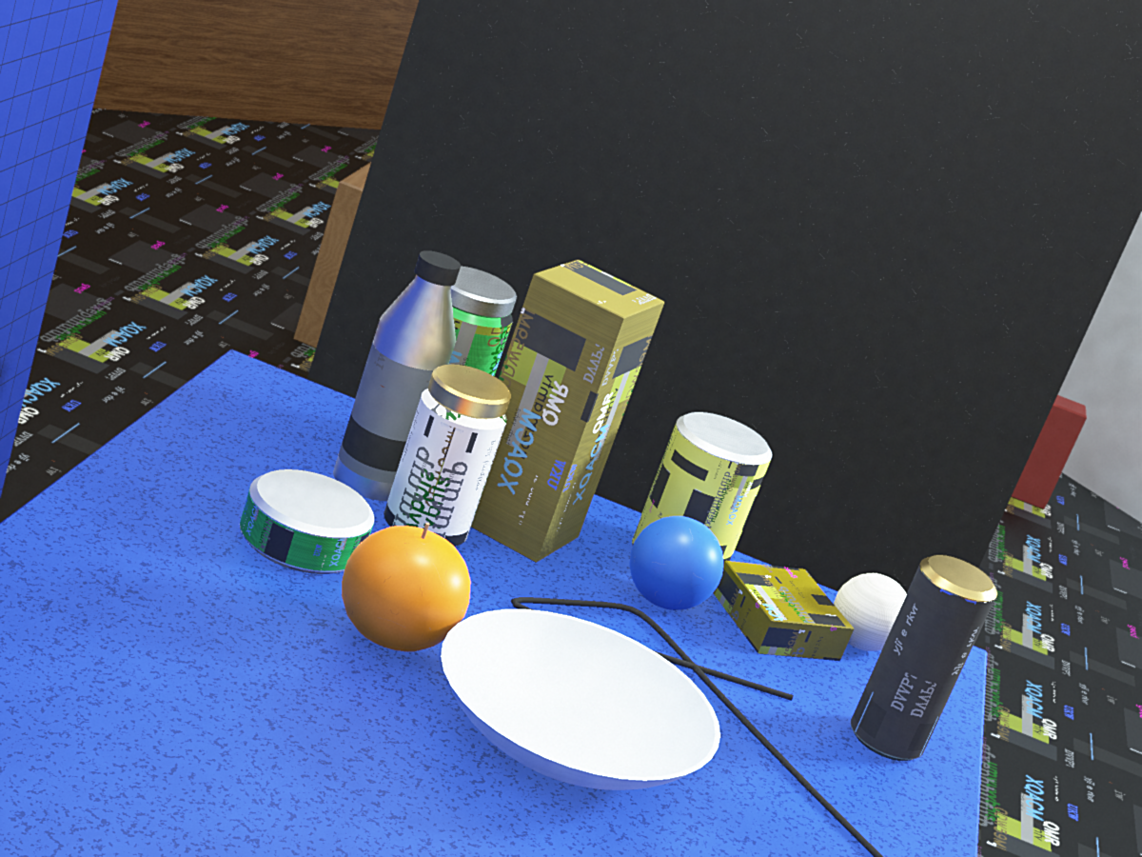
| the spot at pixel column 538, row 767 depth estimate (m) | 1.13 |
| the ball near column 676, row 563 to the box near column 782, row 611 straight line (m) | 0.09 |
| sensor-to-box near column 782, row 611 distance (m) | 1.40 |
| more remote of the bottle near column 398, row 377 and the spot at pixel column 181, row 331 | spot at pixel column 181, row 331 |
